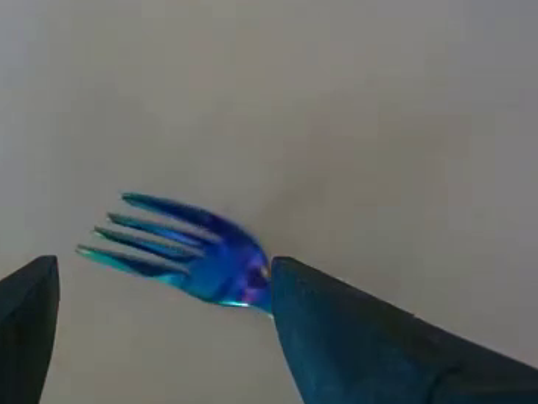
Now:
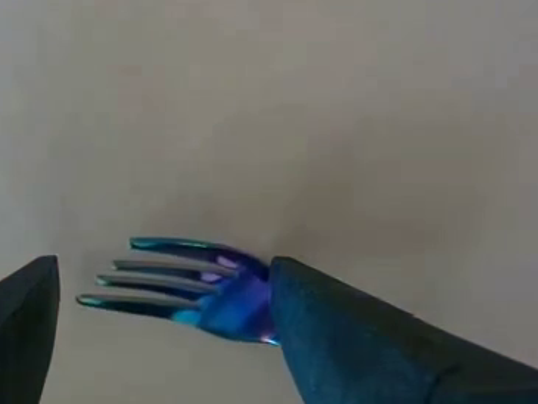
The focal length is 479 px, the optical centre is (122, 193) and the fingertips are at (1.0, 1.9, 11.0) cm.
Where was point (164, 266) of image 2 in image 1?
[153, 224]
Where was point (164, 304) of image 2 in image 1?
[153, 264]
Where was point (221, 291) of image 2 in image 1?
[207, 256]
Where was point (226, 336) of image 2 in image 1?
[211, 295]
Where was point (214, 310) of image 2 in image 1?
[200, 274]
